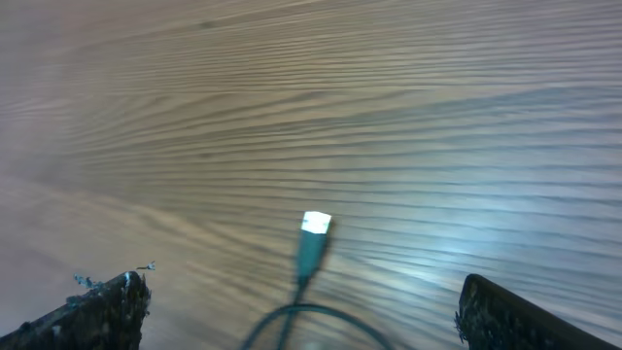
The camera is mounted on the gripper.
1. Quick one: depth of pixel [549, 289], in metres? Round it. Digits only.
0.16
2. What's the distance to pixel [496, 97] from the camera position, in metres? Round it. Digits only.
0.19
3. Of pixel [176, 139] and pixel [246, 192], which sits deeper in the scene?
pixel [176, 139]
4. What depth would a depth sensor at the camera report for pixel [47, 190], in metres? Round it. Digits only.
0.38
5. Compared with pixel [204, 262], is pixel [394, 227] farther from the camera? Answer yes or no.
No.
